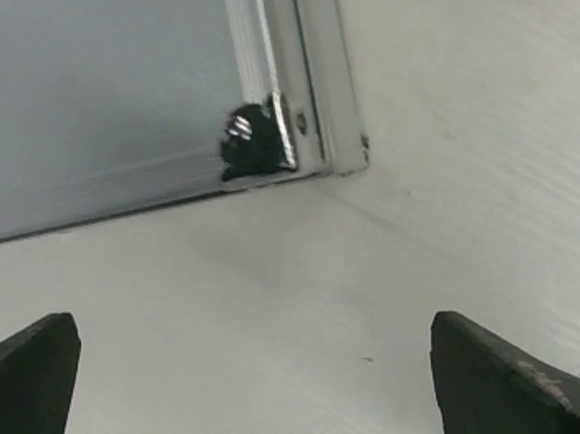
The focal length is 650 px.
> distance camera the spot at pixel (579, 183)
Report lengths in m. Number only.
0.268
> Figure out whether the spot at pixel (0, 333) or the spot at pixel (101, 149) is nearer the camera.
spot at pixel (101, 149)
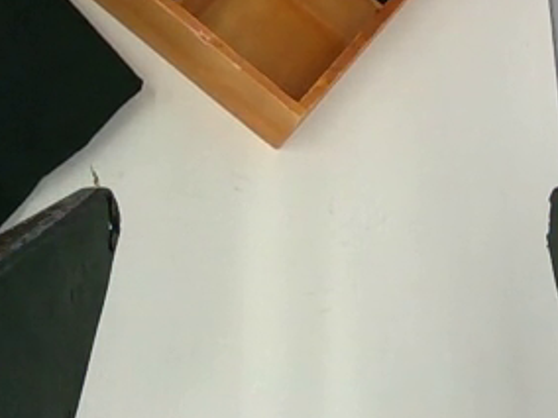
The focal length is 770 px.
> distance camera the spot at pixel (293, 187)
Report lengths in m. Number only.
0.431
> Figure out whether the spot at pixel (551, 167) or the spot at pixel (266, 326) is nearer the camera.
spot at pixel (266, 326)
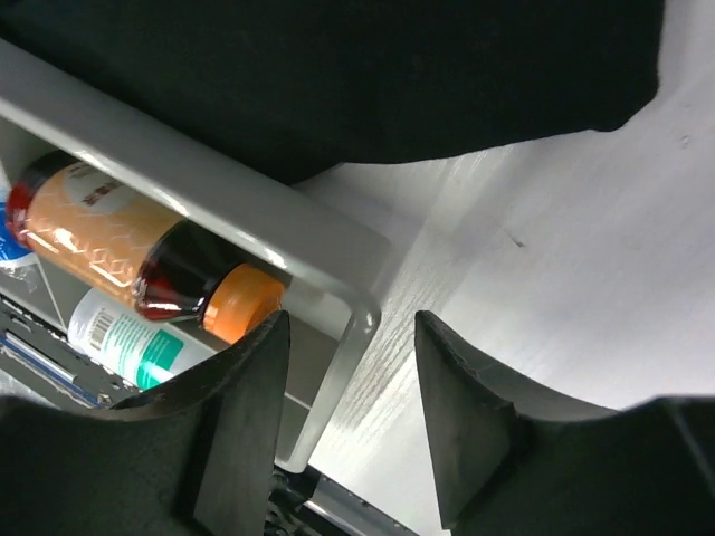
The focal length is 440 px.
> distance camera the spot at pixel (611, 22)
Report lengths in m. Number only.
0.088
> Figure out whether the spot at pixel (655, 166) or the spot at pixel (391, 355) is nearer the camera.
spot at pixel (655, 166)
